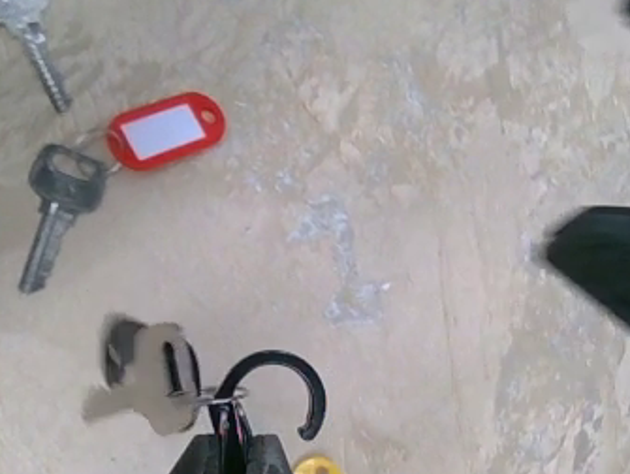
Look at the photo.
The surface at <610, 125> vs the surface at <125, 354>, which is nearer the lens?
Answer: The surface at <125, 354>.
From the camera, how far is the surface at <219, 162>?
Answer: 28.6 cm.
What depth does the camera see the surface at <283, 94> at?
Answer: 30.7 cm.
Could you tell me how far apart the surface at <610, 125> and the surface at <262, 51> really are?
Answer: 22.6 cm.
